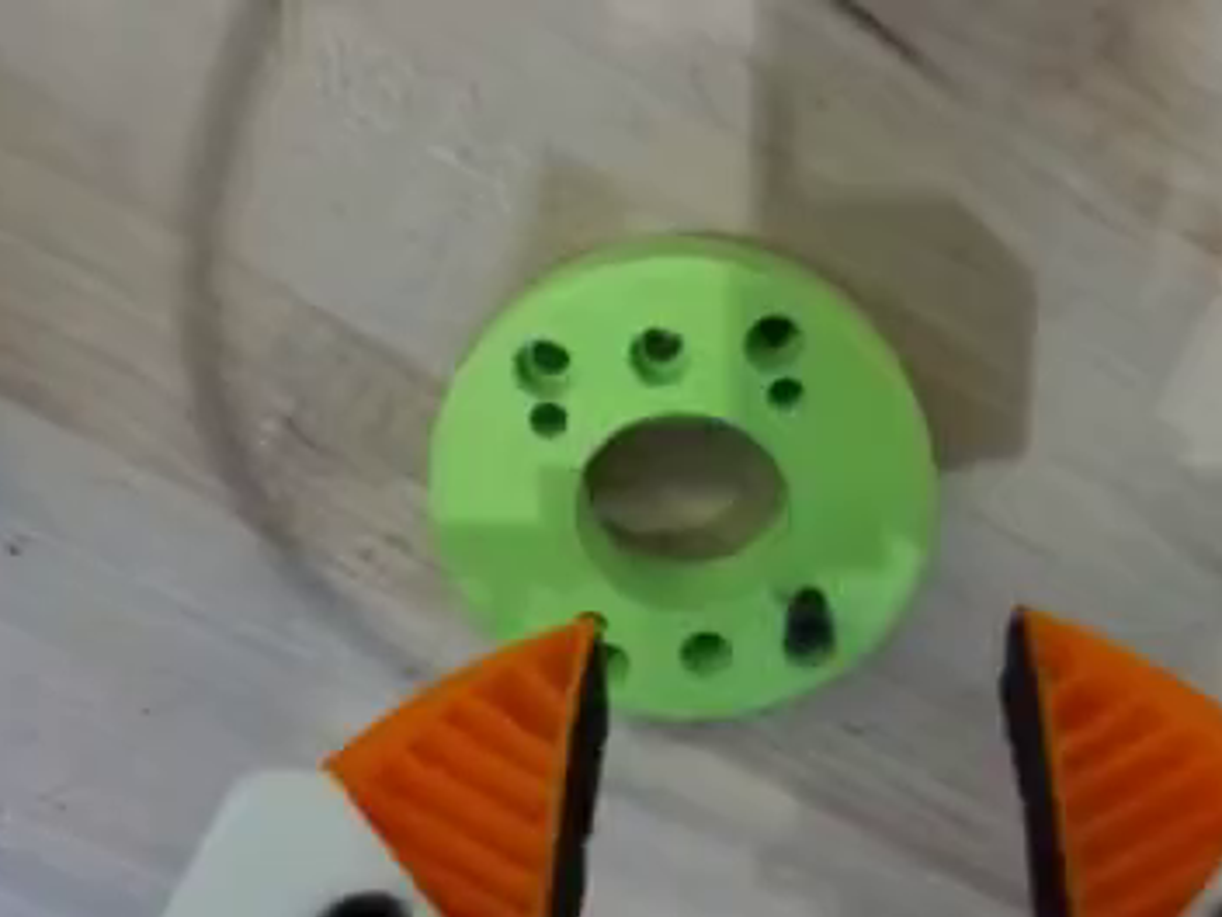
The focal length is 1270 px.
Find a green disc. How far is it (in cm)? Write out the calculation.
Position in the image: (678, 366)
Opposite edges: (473, 351), (907, 600)
Apparent span = √((907 − 473)² + (600 − 351)²) = 500 px
Real span ≈ 8.7 cm
Depth = focal length × real span / apparent span = 1270 × 8.7 / 500 = 22.1 cm
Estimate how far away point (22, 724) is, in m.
0.262
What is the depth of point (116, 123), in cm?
20.9
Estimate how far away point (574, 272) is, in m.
0.209
